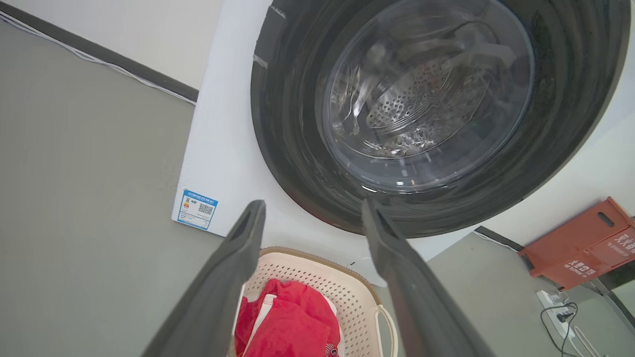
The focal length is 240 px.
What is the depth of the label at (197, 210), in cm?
47.3
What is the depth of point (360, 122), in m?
0.39
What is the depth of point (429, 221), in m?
0.44
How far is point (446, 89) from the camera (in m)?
0.36
